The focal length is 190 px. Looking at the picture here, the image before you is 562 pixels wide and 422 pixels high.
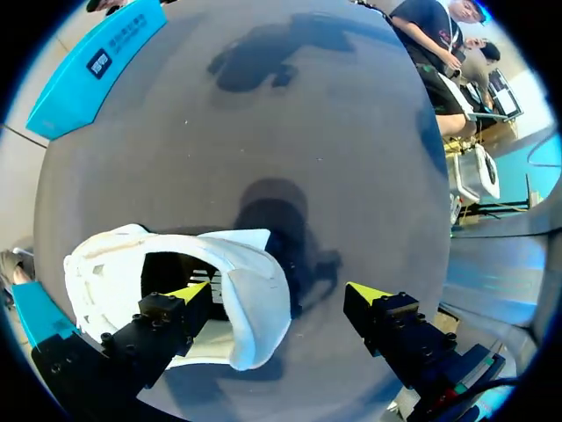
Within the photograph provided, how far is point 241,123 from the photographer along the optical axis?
192 mm

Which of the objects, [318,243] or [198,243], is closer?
[198,243]

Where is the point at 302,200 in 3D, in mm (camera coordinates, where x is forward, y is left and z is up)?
(188, -23, 16)

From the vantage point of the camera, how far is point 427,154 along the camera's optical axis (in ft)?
0.683

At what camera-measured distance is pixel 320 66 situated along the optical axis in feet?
0.685

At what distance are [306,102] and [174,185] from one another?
0.610 feet

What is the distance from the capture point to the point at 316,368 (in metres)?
0.172

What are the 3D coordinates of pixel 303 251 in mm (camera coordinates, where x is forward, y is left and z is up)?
(184, -24, -37)

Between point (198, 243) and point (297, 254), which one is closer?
point (198, 243)

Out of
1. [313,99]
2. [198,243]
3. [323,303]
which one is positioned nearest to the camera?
[198,243]

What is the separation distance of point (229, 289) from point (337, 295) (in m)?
0.148

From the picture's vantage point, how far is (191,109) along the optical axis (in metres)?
0.189

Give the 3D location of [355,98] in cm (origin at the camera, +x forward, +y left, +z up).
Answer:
(20.6, -10.6, 16.2)

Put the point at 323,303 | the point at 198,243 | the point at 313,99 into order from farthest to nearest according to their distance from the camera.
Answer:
1. the point at 313,99
2. the point at 323,303
3. the point at 198,243

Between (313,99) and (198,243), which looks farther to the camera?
(313,99)

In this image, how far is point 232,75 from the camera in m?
0.198

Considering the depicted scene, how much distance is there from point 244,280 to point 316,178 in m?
0.141

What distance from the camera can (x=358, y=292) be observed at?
0.282ft

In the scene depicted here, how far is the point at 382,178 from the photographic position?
7.77 inches

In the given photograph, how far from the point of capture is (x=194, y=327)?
0.071m

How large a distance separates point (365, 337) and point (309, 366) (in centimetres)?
16.1

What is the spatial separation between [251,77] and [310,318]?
0.307 meters

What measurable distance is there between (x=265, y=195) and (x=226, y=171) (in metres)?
0.048
